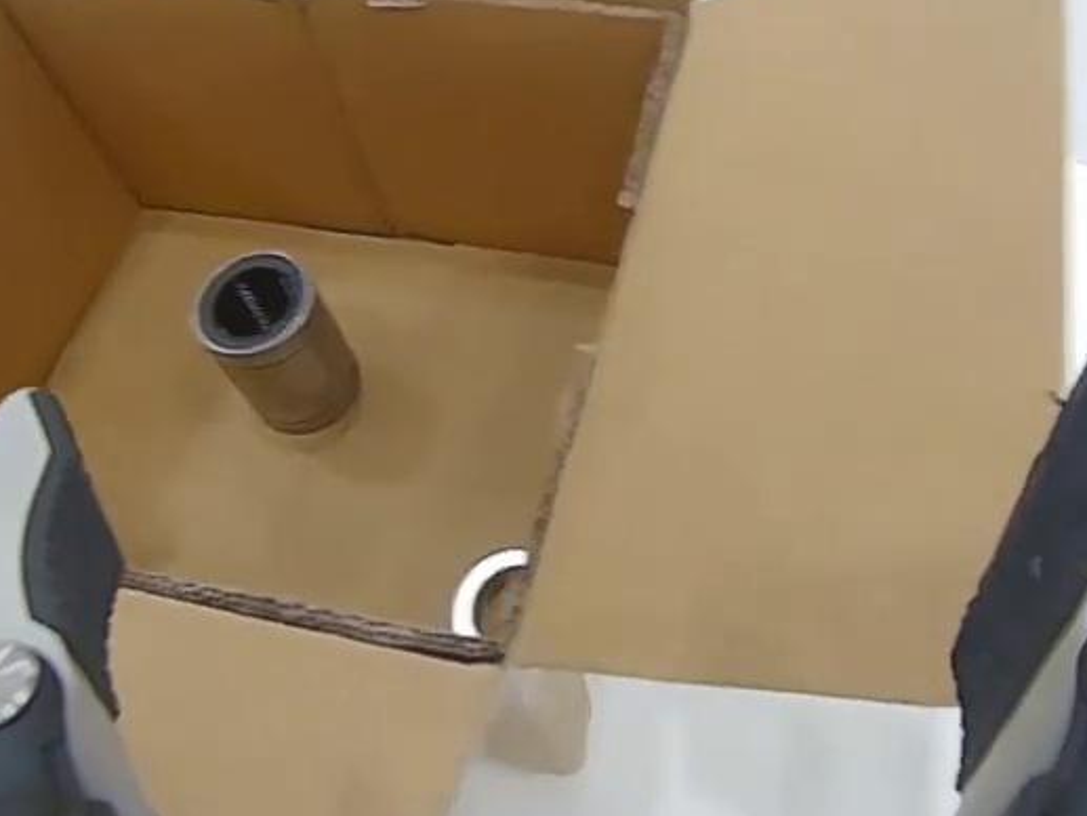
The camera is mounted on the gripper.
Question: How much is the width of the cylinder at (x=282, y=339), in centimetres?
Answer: 4.7 centimeters

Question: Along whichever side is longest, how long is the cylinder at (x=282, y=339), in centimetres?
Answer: 8.3 centimeters

